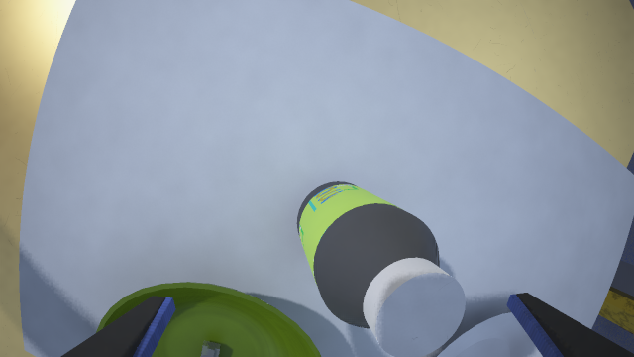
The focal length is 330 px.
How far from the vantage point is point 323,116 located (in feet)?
0.649

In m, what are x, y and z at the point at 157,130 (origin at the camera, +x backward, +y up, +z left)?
(-0.183, 0.029, 0.097)

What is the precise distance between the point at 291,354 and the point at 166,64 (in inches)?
7.90

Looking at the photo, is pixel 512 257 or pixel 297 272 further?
pixel 512 257

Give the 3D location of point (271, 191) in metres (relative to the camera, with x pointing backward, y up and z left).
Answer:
(-0.198, -0.008, 0.027)

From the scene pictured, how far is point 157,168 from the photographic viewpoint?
0.186 m

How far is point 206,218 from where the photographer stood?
19.4cm

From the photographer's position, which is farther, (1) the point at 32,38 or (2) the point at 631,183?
(2) the point at 631,183

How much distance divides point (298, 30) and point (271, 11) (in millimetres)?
21

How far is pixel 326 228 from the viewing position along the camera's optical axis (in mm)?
132

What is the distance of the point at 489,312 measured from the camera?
0.238 metres

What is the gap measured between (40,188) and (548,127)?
393 millimetres

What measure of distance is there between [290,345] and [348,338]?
48mm

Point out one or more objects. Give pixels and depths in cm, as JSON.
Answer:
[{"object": "bottle", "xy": [379, 269], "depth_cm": 10.1}]

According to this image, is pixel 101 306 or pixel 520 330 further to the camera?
pixel 520 330

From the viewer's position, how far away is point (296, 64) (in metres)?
0.192

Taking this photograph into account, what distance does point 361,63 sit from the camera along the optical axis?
198 millimetres

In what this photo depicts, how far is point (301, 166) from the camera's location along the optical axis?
19.9 centimetres
